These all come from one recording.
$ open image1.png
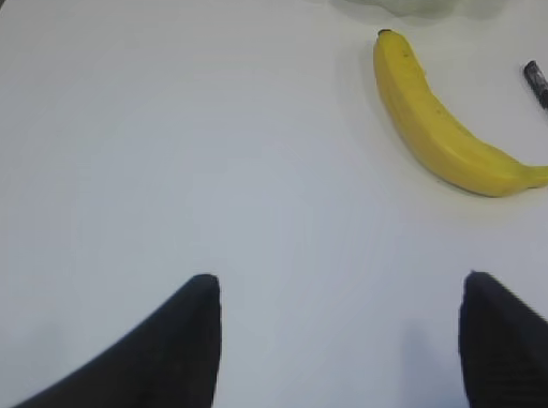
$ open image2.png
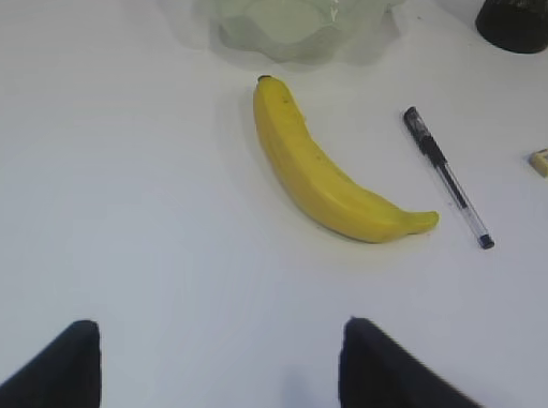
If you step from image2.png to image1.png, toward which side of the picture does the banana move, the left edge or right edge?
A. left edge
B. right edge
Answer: B
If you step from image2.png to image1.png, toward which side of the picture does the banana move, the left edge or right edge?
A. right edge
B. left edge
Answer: A
